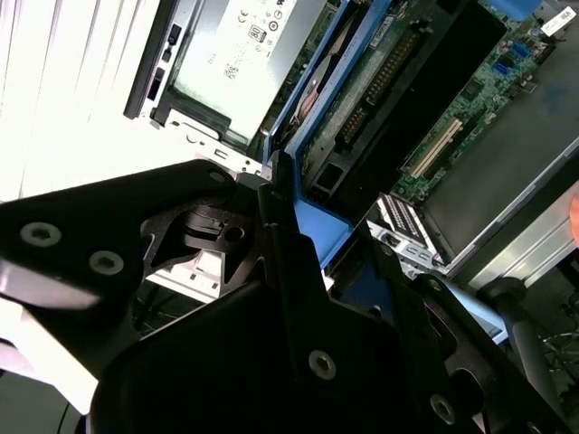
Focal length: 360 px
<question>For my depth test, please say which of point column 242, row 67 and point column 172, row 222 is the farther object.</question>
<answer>point column 242, row 67</answer>
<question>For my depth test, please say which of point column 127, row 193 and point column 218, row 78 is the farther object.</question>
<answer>point column 218, row 78</answer>
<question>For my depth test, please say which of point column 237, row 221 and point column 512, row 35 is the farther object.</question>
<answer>point column 512, row 35</answer>
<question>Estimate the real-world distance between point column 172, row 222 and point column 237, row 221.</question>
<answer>1.9cm</answer>
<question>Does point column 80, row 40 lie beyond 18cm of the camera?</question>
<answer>yes</answer>
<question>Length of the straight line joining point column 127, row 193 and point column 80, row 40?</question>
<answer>43.4cm</answer>
